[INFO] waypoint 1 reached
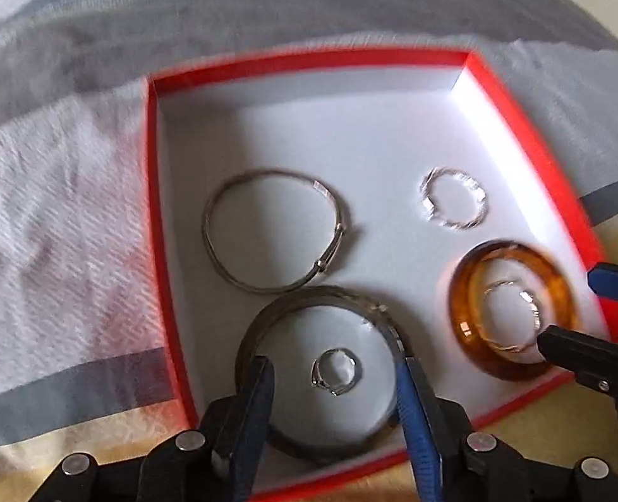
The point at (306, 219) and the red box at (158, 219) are 7.3 centimetres apart.
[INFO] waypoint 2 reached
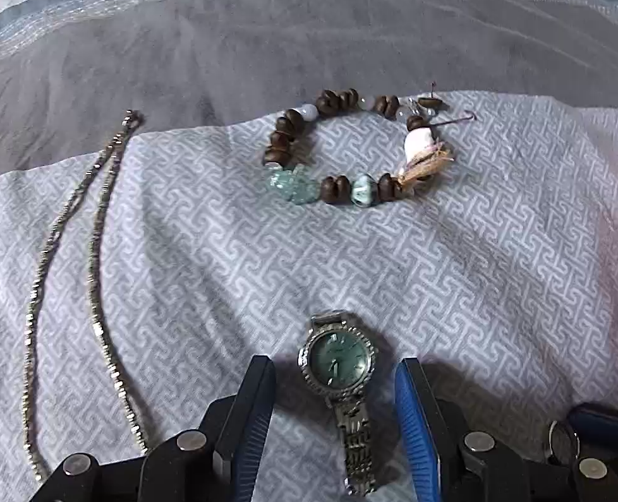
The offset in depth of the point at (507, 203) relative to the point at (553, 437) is 4.1 centimetres.
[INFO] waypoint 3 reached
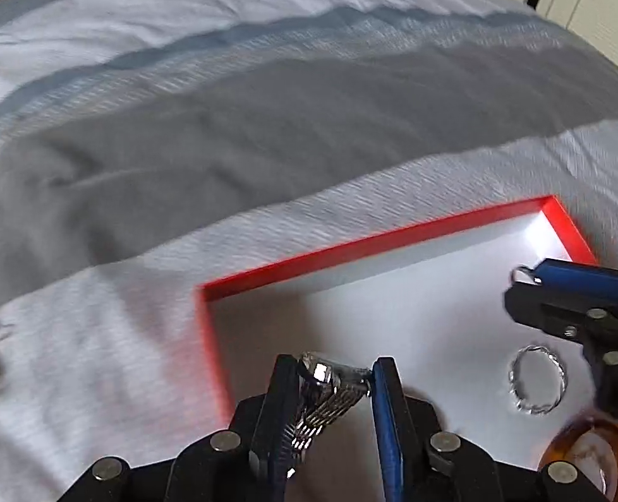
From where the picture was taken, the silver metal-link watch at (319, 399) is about 11.4 centimetres away.
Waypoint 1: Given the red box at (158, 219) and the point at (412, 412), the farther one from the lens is the red box at (158, 219).
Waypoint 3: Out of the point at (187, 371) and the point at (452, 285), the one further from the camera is the point at (452, 285).
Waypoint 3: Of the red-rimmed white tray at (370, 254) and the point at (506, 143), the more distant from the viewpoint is the point at (506, 143).
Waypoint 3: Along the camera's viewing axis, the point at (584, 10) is 89.4 centimetres out.
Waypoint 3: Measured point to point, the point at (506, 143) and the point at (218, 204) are 22.8 centimetres apart.
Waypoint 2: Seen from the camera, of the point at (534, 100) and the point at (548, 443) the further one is the point at (534, 100).
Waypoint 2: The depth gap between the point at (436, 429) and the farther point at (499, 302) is 4.7 centimetres.
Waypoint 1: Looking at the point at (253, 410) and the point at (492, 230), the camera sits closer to the point at (253, 410).
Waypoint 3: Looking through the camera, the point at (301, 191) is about 23.7 centimetres away.
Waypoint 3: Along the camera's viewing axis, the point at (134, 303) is 18.8 centimetres out.
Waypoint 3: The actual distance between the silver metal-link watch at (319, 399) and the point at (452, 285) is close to 12.3 centimetres.
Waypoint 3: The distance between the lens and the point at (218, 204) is 22.8 centimetres.
